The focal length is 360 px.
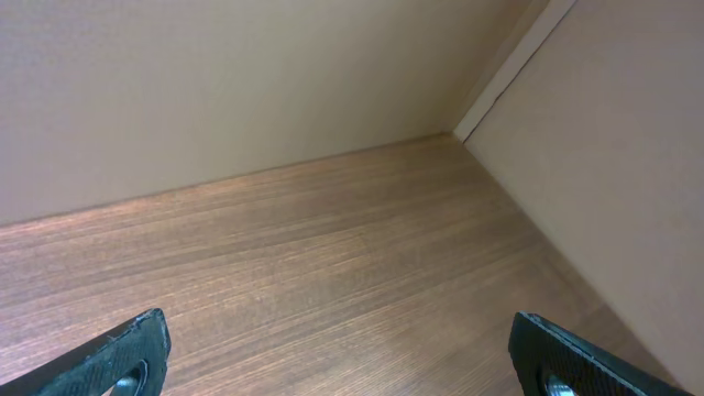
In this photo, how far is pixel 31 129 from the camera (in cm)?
31.3

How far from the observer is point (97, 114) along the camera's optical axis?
33.3 cm

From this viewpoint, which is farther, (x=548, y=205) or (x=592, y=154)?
(x=548, y=205)

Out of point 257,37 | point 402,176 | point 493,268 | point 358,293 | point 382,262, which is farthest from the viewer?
point 402,176

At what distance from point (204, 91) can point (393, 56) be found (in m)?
0.246

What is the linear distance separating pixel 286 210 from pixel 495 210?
0.361 metres

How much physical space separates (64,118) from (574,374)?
40.5cm

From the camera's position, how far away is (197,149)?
0.431 meters

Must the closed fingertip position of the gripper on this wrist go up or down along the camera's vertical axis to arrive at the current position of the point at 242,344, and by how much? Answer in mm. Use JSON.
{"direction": "down", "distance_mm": 122}

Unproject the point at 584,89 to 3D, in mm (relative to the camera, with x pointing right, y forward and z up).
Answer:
(358, 537, 163)

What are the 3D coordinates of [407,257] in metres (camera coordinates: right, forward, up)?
(0.083, 0.504, -0.087)

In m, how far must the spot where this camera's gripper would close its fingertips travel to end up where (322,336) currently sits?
0.335

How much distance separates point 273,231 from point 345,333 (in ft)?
0.526

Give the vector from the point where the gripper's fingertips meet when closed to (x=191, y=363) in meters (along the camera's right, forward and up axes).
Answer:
(-0.156, 0.259, -0.132)

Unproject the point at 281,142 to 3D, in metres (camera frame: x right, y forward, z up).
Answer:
(-0.095, 0.499, 0.076)

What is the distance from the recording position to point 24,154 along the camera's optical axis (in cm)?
32.8

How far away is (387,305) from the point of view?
449 mm

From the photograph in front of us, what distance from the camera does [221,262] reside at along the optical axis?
0.428 m

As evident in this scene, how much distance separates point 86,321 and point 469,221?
1.705 feet

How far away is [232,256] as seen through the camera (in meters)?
0.436

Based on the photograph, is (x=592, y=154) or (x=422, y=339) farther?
(x=592, y=154)

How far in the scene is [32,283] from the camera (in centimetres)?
36.1

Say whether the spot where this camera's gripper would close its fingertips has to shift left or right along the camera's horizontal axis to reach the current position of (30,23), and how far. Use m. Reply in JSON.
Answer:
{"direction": "left", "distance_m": 0.228}

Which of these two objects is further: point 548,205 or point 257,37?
point 548,205

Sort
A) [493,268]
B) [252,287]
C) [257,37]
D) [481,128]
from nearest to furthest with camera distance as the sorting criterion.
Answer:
1. [257,37]
2. [252,287]
3. [493,268]
4. [481,128]

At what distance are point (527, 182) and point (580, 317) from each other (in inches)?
9.32

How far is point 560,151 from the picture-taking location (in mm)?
583
